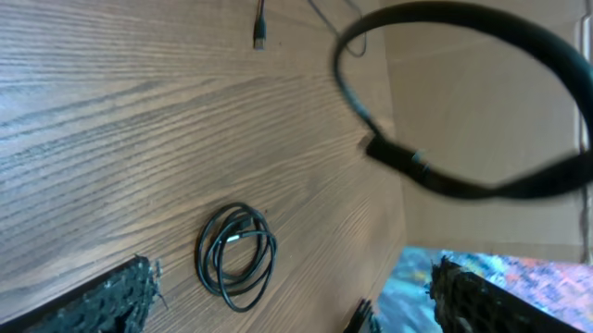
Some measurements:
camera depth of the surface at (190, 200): 0.306 meters
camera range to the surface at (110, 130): 0.244 meters
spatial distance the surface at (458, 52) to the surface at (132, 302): 0.913 meters
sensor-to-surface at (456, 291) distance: 0.084 meters
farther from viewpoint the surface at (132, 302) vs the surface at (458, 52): the surface at (458, 52)
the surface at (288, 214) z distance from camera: 0.446 meters
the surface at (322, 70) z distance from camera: 0.552 meters
